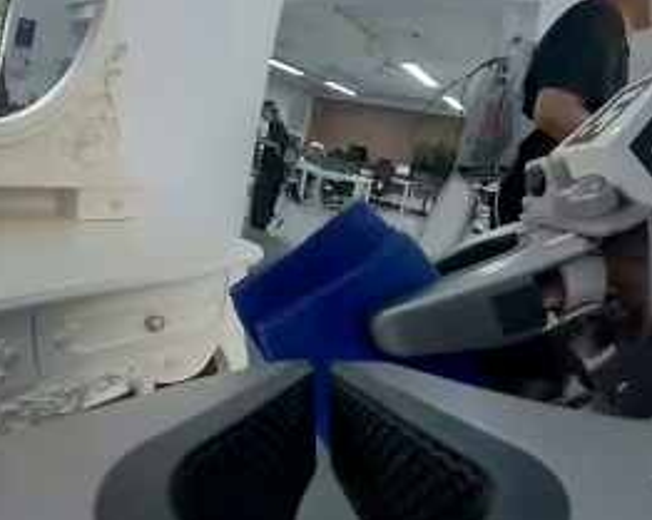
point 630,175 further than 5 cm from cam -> Yes.
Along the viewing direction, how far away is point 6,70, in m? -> It's about 0.581 m away.
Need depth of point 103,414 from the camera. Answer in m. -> It's 0.078 m away.
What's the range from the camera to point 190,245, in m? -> 0.790 m from the camera.
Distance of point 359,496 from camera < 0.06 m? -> No.
